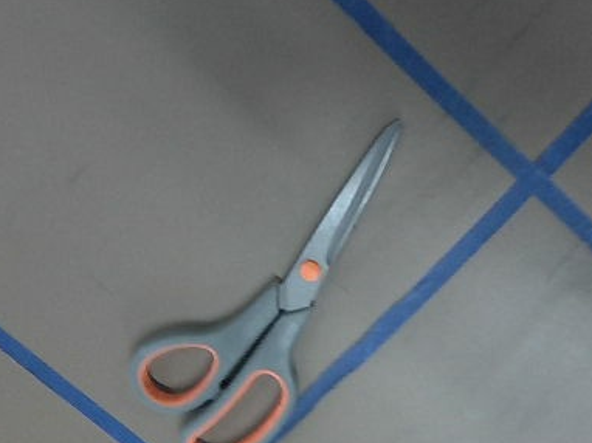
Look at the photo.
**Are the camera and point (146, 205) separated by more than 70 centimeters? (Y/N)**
N

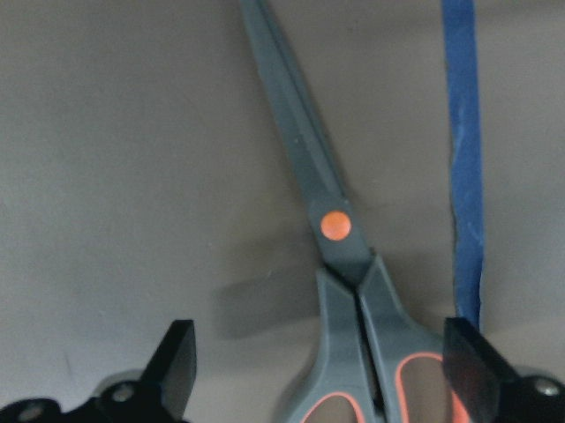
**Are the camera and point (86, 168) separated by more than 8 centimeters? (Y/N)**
Y

